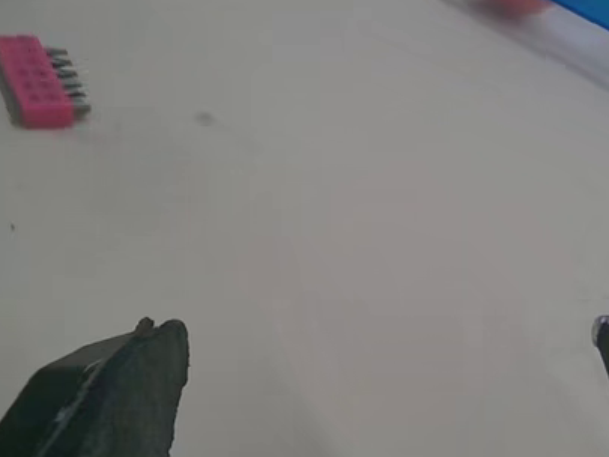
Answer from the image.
Prompt: What is the distance between the camera and the point at (606, 361) in cm?
Response: 9.4

Prompt: How far is the point at (124, 354) from where the picture was taken in cm?
Response: 7.7

Prompt: What's the range from the camera to the point at (12, 26) in cm?
Response: 25.3

Prompt: Of the point at (27, 115) and the point at (549, 62), which one is farther from the camera?
Response: point at (549, 62)

Prompt: Of the two, the point at (146, 448) and the point at (573, 54), which one is farther back?
Response: point at (573, 54)

